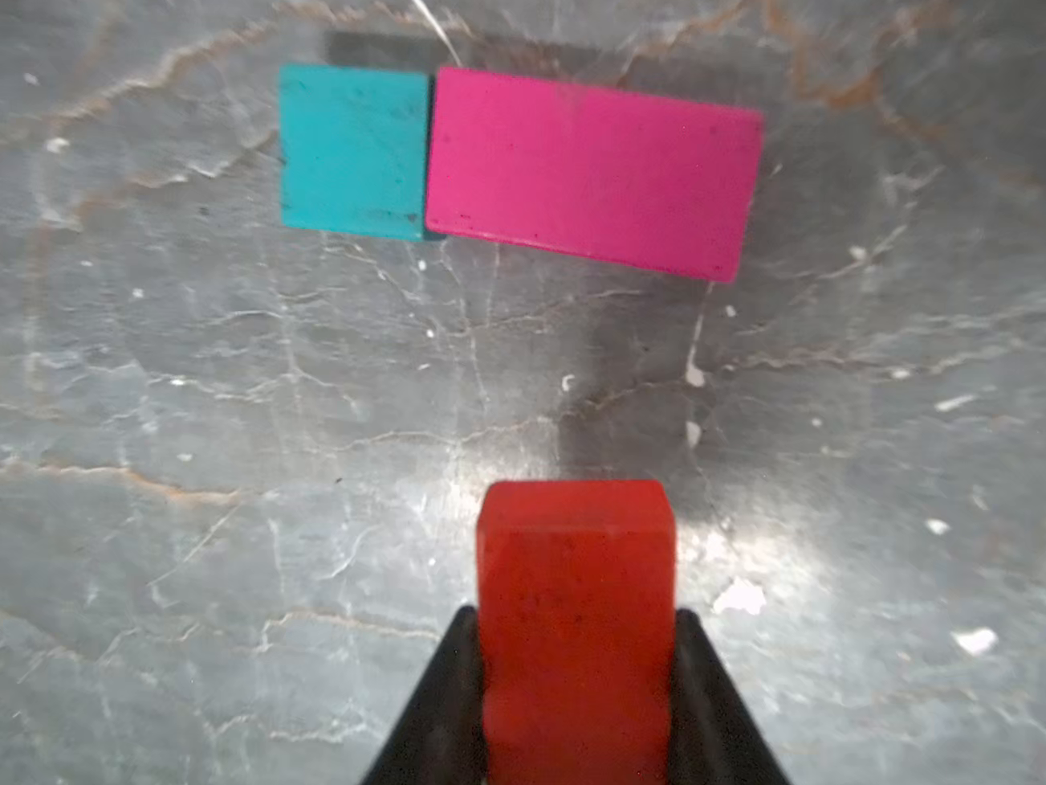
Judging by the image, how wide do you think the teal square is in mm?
30 millimeters
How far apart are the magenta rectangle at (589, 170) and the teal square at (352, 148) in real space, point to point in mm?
47 millimeters
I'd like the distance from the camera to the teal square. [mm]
107 millimeters
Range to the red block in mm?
76 millimeters
